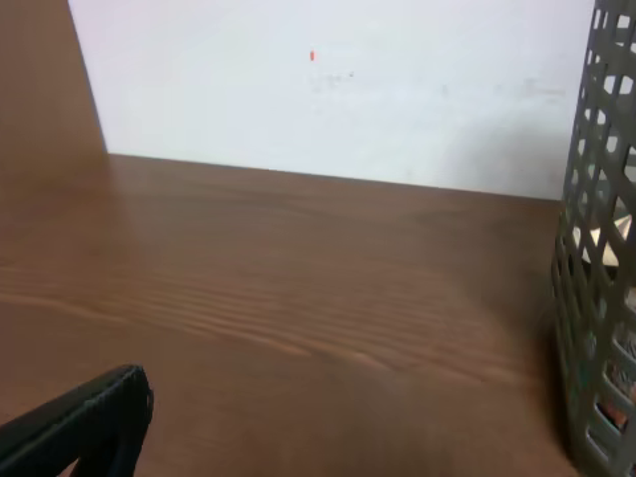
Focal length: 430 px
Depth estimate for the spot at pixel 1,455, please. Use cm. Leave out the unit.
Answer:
6.2
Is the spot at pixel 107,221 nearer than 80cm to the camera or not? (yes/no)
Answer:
Yes.
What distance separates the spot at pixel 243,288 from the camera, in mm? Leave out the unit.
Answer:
416
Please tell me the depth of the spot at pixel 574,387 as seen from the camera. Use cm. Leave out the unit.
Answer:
24.3
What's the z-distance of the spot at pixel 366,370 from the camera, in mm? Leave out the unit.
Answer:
322
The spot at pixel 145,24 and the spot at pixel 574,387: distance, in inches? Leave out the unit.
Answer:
26.0
